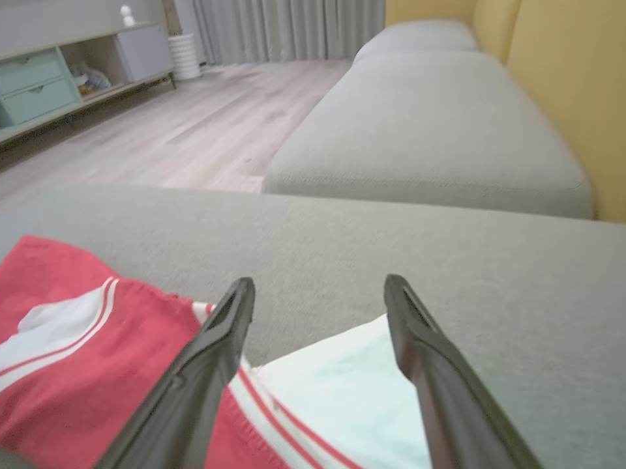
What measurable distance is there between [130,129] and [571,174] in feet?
7.530

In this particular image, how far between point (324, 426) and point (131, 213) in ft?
1.250

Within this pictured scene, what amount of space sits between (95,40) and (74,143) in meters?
0.898

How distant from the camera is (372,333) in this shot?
8.77 inches

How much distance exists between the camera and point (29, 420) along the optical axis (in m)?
0.161

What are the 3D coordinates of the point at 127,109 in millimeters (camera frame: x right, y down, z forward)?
(-1410, -952, 2508)

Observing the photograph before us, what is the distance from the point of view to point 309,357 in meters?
0.207

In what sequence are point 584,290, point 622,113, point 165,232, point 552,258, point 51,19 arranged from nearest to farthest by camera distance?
point 584,290 → point 552,258 → point 165,232 → point 622,113 → point 51,19

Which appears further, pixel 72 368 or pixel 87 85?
pixel 87 85

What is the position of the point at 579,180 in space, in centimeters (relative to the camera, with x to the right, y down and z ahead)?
(41.6, -8.5, 49.7)

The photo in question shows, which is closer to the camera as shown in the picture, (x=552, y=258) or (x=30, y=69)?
(x=552, y=258)

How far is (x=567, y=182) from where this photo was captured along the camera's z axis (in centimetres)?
49.3

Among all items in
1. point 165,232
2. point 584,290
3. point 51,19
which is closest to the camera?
point 584,290

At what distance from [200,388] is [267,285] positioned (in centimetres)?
21.5

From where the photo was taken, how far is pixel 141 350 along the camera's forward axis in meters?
0.182

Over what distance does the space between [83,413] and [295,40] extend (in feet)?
12.681

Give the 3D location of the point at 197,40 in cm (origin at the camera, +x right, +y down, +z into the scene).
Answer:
(-124.9, -210.9, 363.1)

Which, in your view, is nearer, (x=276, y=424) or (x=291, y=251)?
(x=276, y=424)

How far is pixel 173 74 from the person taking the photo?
10.028 ft

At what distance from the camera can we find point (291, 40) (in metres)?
3.431

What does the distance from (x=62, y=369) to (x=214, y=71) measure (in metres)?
3.746

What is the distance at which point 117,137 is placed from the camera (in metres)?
1.978

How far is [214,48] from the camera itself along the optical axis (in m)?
3.665
